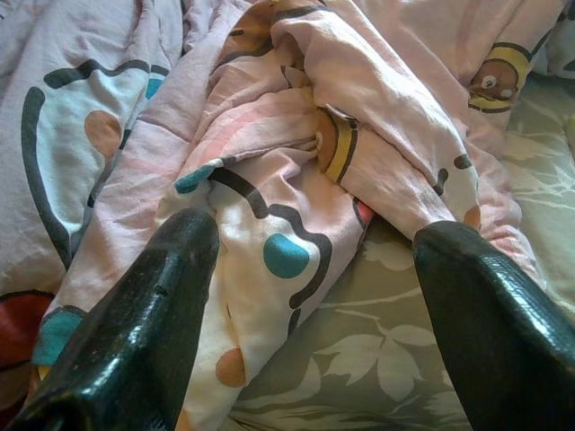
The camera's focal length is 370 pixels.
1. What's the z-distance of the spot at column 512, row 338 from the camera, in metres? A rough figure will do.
0.06 metres
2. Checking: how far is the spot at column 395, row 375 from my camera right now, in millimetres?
254 millimetres
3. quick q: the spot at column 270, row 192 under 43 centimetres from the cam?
Yep
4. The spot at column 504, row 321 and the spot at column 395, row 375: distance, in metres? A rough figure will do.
0.22 metres
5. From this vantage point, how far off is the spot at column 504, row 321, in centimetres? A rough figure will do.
6 centimetres
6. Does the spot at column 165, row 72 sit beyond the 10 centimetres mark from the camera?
Yep
